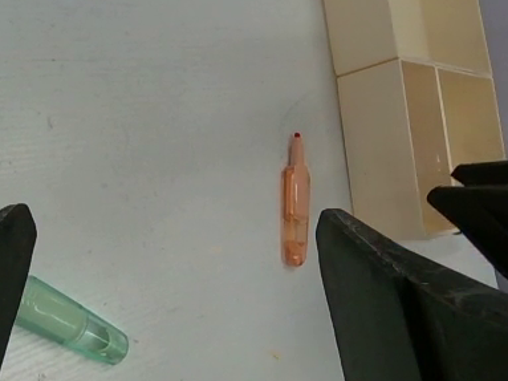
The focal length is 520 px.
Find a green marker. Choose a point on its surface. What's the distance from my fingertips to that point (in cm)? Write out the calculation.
Where the fingertips would meet: pixel (172, 218), depth: about 14.9 cm
Green marker: pixel (72, 323), depth: about 30.1 cm
Forward = object depth - fingertip depth = 30.1 - 14.9 = 15.2 cm
Right of the fingertips: about -6.4 cm
Down from the fingertips: about 7.8 cm
Distance = sqrt(forward^2 + right^2 + down^2) = sqrt(15.2^2 + (-6.4)^2 + 7.8^2) = 18.2 cm
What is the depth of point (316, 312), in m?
0.46
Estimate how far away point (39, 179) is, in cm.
31.4
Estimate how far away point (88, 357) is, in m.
0.32
